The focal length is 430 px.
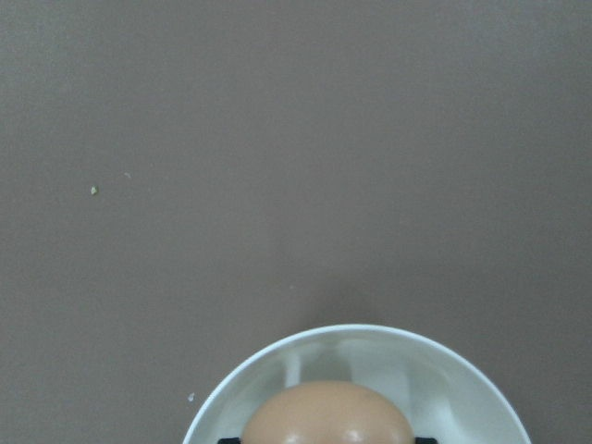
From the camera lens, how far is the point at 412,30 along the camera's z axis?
0.203 metres

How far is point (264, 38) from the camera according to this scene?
0.665 feet

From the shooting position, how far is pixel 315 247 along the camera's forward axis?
0.193 meters

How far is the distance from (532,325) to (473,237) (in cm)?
4.6

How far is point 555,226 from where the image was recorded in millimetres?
194

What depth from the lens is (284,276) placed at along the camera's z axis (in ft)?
0.629

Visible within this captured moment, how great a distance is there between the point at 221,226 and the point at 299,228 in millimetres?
35

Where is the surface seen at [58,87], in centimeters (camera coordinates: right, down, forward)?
(-11.1, -6.4, 20.1)

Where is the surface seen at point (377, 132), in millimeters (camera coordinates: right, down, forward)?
(37, -42, 198)

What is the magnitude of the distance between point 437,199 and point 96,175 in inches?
6.11

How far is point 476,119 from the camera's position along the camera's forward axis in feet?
0.652

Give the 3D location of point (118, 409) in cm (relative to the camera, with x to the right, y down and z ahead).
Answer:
(-7.7, 8.0, 18.6)

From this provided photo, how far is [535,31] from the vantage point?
0.203 meters

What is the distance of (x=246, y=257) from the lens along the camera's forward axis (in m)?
0.192

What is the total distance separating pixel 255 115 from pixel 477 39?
111mm

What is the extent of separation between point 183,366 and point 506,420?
12.8cm

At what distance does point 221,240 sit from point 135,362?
6.5cm

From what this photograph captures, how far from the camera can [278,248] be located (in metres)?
0.193
